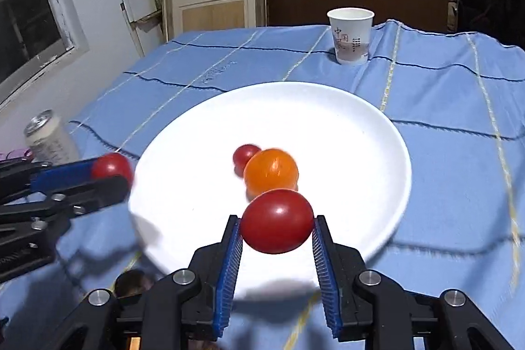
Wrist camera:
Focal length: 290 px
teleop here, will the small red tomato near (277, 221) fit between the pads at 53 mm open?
yes
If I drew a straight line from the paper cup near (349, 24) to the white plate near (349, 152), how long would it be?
roughly 218 mm
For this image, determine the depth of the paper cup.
roughly 385 mm
